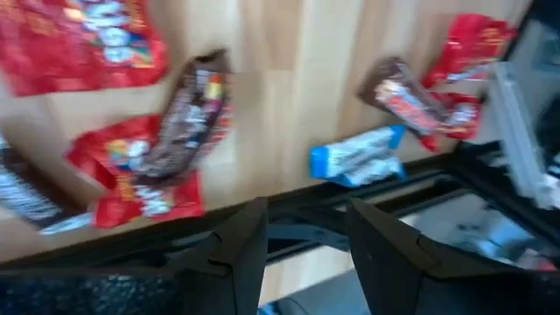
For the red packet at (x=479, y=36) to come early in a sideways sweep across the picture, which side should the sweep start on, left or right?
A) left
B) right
B)
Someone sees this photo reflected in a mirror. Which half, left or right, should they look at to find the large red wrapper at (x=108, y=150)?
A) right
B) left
A)
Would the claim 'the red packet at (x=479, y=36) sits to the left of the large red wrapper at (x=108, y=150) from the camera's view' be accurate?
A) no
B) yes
A)
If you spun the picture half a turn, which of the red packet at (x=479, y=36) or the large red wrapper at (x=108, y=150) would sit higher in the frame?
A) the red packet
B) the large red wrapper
B)
